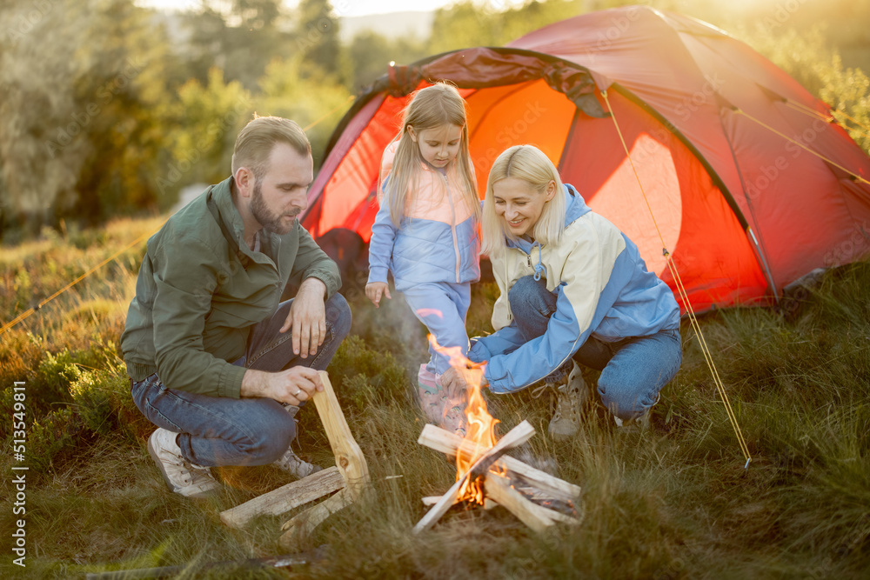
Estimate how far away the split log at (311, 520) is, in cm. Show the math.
Edge pixels: (279, 541), (351, 493)
Real size ≈ 32.2 cm
Size in the image = √((351 − 279)² + (541 − 493)²) = 87 px
Focal length ≈ 560 px
Distance = focal length × real size / size in the image = 560 × 32.2 / 87 = 207.3 cm
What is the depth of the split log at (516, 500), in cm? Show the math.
Edge pixels: (485, 475), (553, 525)
Real size ≈ 28.7 cm
Size in the image = √((553 − 485)² + (525 − 475)²) = 84 px
Distance = focal length × real size / size in the image = 560 × 28.7 / 84 = 191.3 cm
